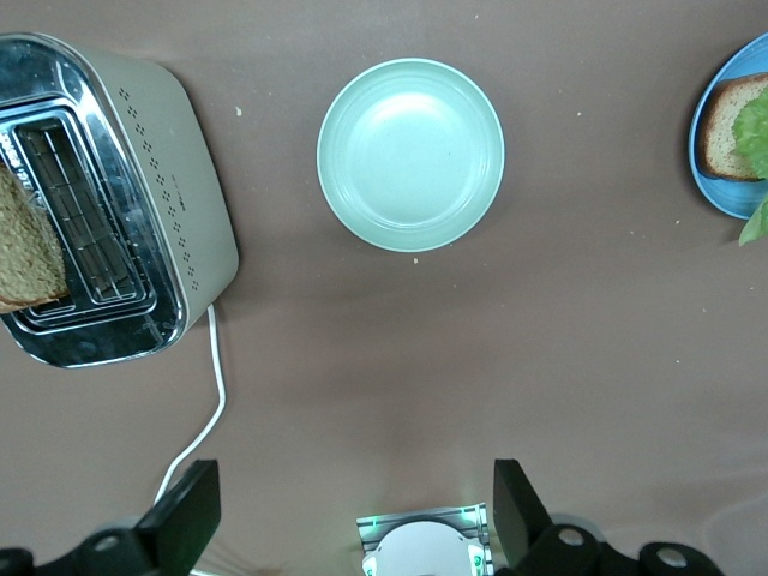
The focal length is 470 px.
Can you see whether the mint-green plate located at (412, 141) or the toaster is farther from the camera? Answer in JSON.
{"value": "mint-green plate"}
i wonder if the mint-green plate located at (412, 141) is wider than 82 mm
Answer in JSON.
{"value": true}
